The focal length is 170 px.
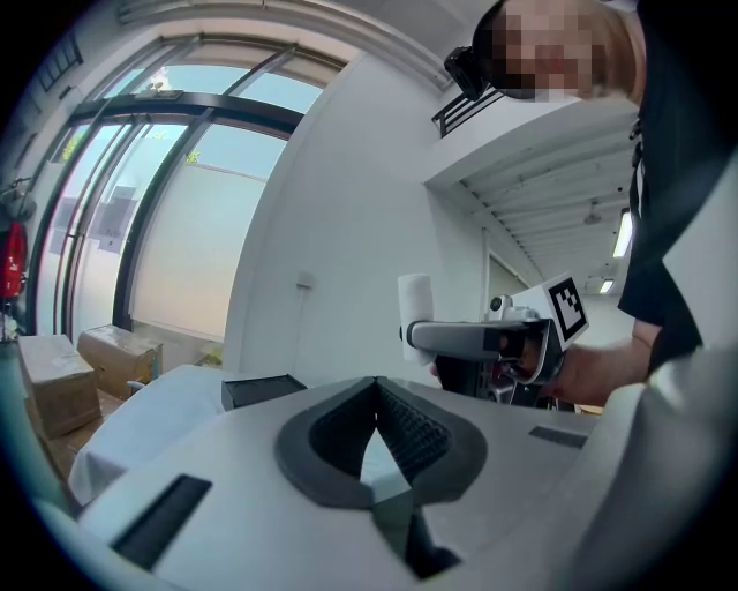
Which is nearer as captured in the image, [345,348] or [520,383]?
[520,383]

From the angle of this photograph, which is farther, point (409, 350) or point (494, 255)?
point (494, 255)

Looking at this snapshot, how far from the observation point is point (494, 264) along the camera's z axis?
2366 mm

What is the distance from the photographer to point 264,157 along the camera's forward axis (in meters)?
1.129

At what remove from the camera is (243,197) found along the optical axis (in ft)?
3.522

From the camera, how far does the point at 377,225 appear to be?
3.958 feet

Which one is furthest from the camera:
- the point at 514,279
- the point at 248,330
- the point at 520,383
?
the point at 514,279

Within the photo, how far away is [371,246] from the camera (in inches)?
46.43

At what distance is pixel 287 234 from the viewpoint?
0.926 metres

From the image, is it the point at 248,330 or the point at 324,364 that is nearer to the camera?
the point at 248,330

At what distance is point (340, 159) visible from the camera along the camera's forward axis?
1084 millimetres

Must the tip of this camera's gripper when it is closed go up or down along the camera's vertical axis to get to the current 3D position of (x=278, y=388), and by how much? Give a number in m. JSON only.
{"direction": "down", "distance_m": 0.265}

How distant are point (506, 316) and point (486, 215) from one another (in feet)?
7.950

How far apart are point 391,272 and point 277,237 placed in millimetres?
785

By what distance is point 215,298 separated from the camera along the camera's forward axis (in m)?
1.003

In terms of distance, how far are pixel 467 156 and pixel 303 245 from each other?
146.4 cm

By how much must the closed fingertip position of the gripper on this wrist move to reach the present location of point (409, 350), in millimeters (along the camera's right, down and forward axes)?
(28, 0, 46)

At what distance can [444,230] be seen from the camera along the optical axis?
1561 millimetres

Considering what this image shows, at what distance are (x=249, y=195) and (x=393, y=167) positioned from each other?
47.39 inches

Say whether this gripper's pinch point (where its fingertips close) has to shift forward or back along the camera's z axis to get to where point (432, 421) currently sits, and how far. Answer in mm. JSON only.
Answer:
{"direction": "back", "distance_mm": 50}

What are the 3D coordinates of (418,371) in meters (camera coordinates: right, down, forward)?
(0.386, 0.638, 1.336)

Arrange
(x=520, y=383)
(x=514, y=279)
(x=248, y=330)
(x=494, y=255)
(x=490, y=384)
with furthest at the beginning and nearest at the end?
(x=514, y=279)
(x=494, y=255)
(x=248, y=330)
(x=490, y=384)
(x=520, y=383)

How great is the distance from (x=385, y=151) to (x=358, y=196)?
60.8 cm

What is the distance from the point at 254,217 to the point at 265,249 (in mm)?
200

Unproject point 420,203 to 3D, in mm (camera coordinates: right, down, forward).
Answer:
(439, -801, 1421)

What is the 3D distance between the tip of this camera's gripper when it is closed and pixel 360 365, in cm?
108.4

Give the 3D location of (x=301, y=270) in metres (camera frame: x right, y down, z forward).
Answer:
(-0.401, -0.133, 0.963)
